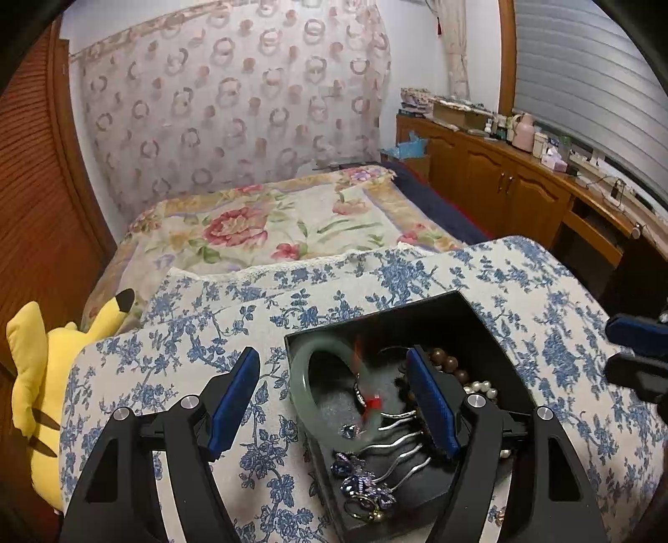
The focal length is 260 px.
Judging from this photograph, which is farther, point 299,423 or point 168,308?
point 168,308

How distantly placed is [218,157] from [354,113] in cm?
106.8

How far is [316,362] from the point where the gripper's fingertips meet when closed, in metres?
0.05

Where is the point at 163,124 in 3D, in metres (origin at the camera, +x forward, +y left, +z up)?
(1.221, 1.178, 1.101)

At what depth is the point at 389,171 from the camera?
1.22 meters

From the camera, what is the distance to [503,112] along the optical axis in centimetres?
119.0

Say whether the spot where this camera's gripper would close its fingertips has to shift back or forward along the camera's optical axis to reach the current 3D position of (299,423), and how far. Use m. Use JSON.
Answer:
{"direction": "forward", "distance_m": 0.033}

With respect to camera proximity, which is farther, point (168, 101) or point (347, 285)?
point (168, 101)

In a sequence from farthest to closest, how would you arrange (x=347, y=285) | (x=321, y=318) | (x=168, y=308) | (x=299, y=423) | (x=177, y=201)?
(x=177, y=201) > (x=168, y=308) > (x=347, y=285) > (x=321, y=318) > (x=299, y=423)

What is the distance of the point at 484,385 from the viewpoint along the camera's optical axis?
0.476 ft

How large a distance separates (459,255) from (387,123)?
6.613ft

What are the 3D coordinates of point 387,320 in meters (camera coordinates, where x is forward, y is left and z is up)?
(0.166, -0.035, -0.024)

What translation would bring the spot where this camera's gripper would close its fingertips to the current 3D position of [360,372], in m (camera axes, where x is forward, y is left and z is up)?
(0.040, -0.019, -0.027)

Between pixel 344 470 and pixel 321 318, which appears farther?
pixel 321 318

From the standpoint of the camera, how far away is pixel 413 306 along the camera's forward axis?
166 millimetres

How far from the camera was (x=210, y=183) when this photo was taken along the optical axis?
1.66 metres

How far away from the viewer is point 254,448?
14.8 cm

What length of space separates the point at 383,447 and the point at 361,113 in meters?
2.08

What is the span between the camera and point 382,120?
5.818ft

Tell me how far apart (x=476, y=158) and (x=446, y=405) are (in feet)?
5.29

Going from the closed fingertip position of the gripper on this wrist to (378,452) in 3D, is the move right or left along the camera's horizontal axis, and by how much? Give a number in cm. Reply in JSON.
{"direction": "right", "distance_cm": 2.9}

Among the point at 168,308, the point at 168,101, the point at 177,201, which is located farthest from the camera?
the point at 168,101

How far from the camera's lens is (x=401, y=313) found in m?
0.17

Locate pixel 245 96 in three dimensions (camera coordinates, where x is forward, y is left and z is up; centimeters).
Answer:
(133.8, 60.6, 128.5)

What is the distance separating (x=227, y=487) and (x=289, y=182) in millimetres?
1229

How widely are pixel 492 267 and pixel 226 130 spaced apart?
1.84 metres

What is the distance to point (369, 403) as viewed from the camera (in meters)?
0.16
